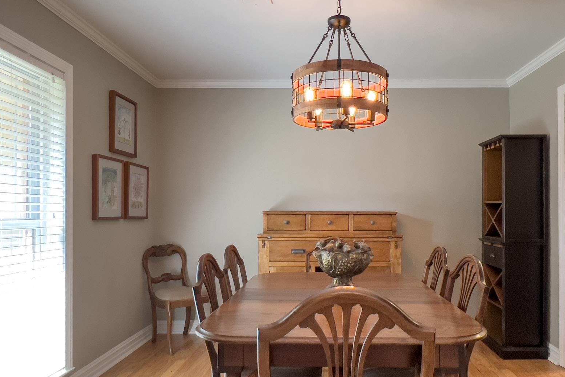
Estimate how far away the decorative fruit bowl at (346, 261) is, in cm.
200.6
